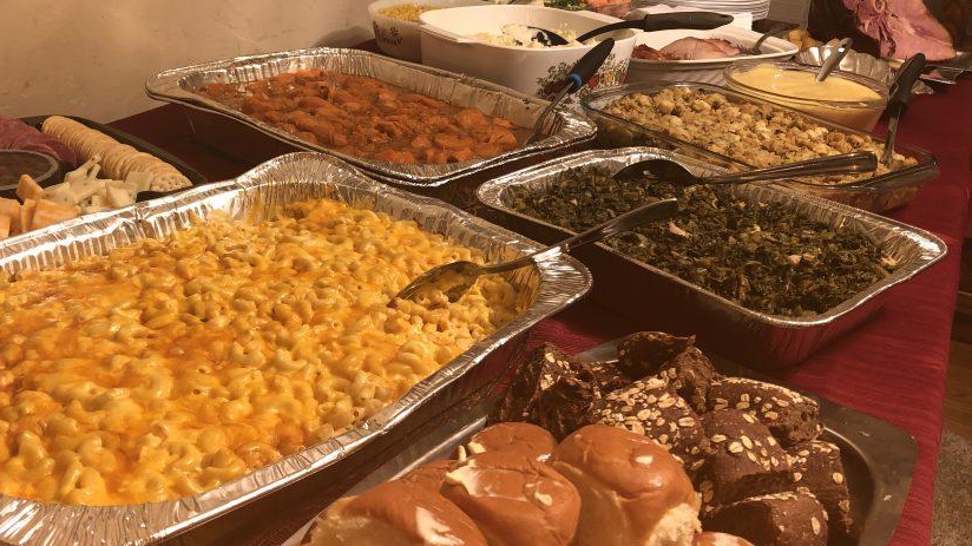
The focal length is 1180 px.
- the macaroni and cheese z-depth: 27.8 inches
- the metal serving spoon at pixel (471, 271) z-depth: 30.8 inches
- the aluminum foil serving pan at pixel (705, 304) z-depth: 30.4 inches
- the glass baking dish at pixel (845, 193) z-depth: 38.7 inches
